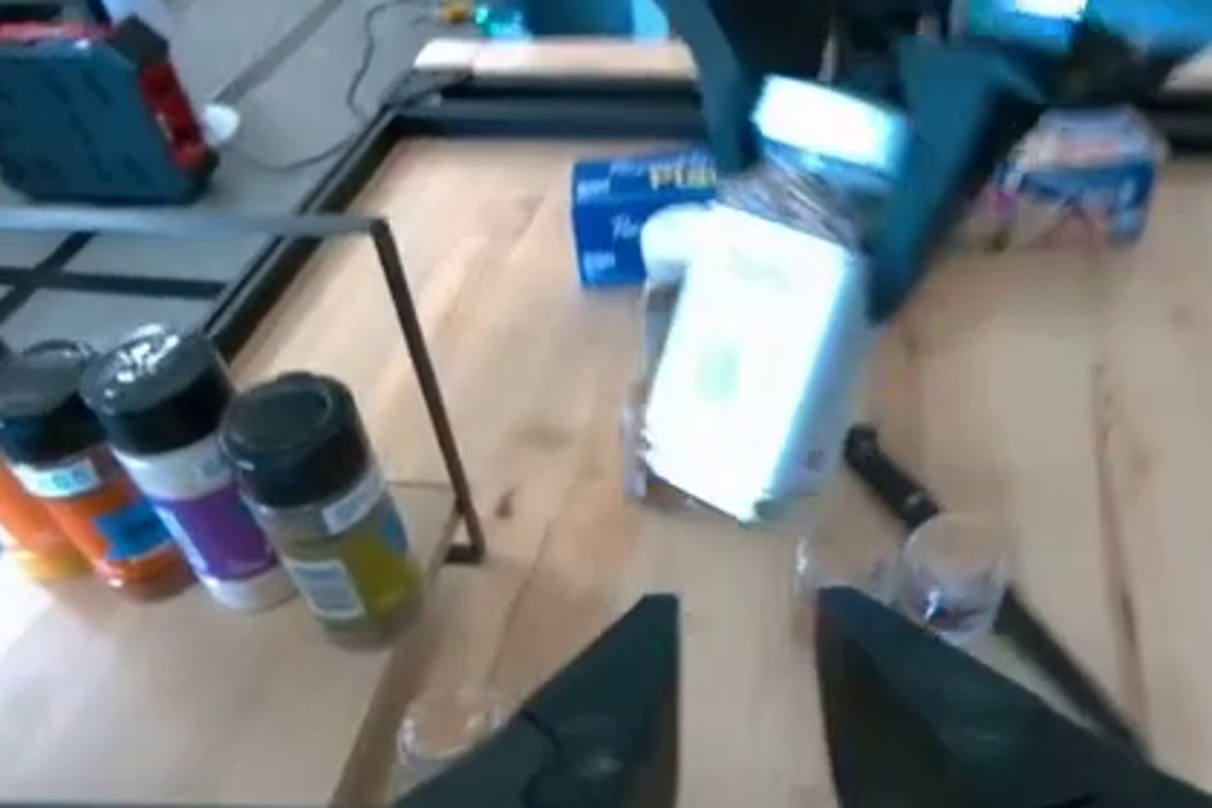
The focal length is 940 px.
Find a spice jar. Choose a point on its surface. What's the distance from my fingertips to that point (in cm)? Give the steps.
Where the fingertips would meet: pixel (739, 633), depth ~ 11.0 cm
Spice jar: pixel (27, 405), depth ~ 31.1 cm
Ahead = object depth - fingertip depth = 31.1 - 11.0 = 20.1 cm
Right of the fingertips ~ -22.0 cm
Down from the fingertips ~ -4.1 cm
Straight-line distance = sqrt(ahead**2 + right**2 + down**2) = sqrt(20.1**2 + (-22.0)**2 + (-4.1)**2) = 30.1 cm
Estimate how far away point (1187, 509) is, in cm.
42.9
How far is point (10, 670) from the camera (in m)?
0.362
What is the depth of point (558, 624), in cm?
41.3
